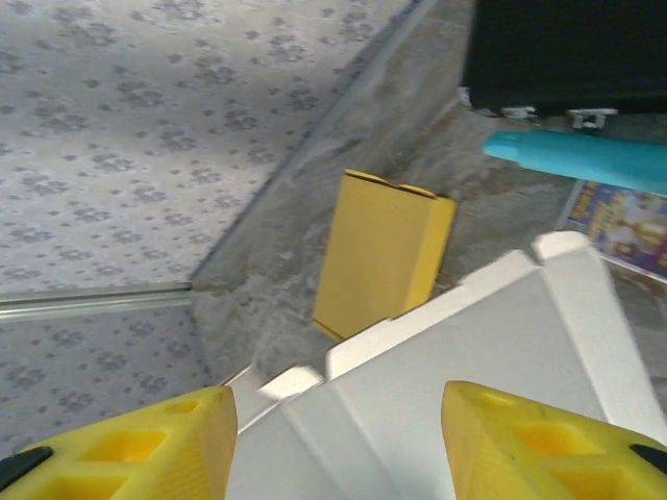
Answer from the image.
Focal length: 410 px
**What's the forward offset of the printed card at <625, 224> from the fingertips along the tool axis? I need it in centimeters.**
That'd be 21.5 cm.

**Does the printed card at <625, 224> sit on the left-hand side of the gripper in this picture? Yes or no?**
no

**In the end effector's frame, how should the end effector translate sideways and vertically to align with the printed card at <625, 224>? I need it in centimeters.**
Move 22.1 cm to the right and 4.1 cm down.

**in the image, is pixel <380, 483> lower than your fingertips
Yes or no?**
Yes.

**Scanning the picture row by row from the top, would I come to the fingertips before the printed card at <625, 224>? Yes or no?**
No.

